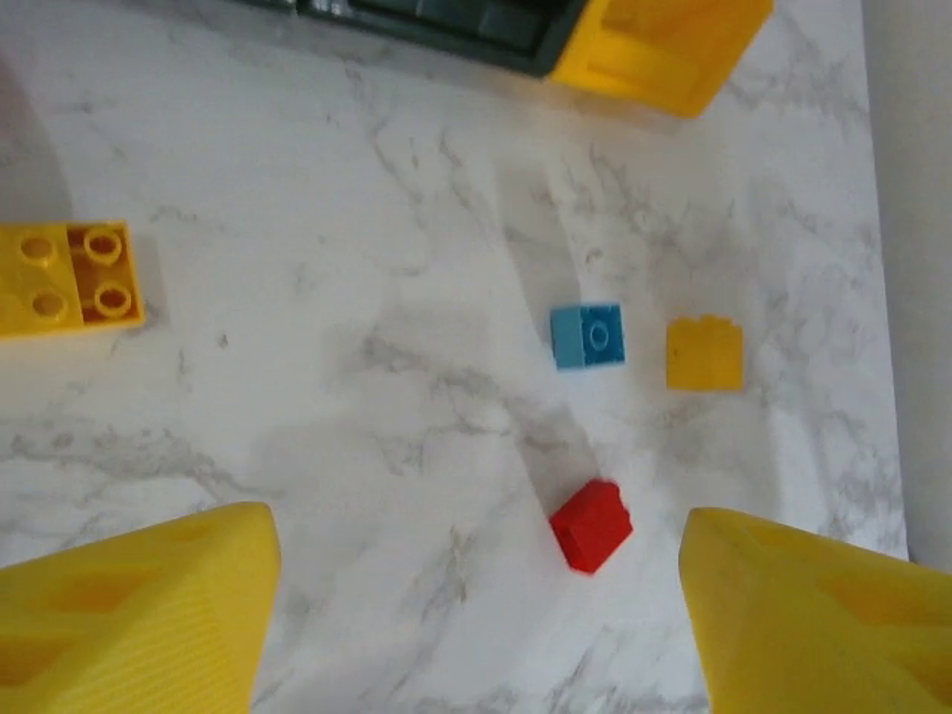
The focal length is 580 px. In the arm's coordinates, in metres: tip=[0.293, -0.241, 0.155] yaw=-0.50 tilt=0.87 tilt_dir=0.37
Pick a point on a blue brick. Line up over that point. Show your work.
Blue brick: at (586, 330)
Where the gripper would land: (239, 467)
Error right in the image: about 0.157 m
Error up in the image: about 0.063 m
Image right, in the arm's axes = (cos(yaw), sin(yaw)) = (cos(-0.50), sin(-0.50)) = (0.878, -0.479)
Image up, in the arm's axes = (-sin(yaw), cos(yaw)) = (0.479, 0.878)
Move = error right * image right + error up * image up = 0.157 * (0.878, -0.479) + 0.063 * (0.479, 0.878) = (0.168, -0.020) m
Target = tip + move = (0.293, -0.241) + (0.168, -0.020) = (0.461, -0.261) m
Distance to move = sqrt(0.168^2 + (-0.020)^2) = 0.169 m
Lined up already (within 0.02 m)? 0.169 >= 0.02, so no
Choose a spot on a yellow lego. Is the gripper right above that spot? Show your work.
Yellow lego: at (67, 274)
Where the gripper would land: (239, 467)
Error right in the image: about -0.056 m
Error up in the image: about 0.058 m
Image right, in the arm's axes = (cos(yaw), sin(yaw)) = (cos(-0.50), sin(-0.50)) = (0.878, -0.479)
Image up, in the arm's axes = (-sin(yaw), cos(yaw)) = (0.479, 0.878)
Move = error right * image right + error up * image up = -0.056 * (0.878, -0.479) + 0.058 * (0.479, 0.878) = (-0.021, 0.078) m
Target = tip + move = (0.293, -0.241) + (-0.021, 0.078) = (0.272, -0.163) m
Distance to move = sqrt((-0.021)^2 + 0.078^2) = 0.081 m
Lined up (within 0.02 m)? 0.081 >= 0.02, so no
